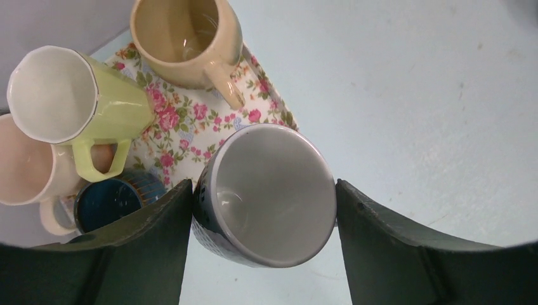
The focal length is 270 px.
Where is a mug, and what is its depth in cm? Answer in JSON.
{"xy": [264, 213], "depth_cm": 17.0}
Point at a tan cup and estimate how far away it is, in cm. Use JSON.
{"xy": [40, 177], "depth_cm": 27.2}
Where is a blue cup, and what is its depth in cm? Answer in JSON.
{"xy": [113, 197], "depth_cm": 32.1}
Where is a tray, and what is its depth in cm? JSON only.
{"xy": [196, 121], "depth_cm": 33.1}
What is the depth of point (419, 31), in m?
0.310
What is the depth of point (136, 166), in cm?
33.9
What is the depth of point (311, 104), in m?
0.322
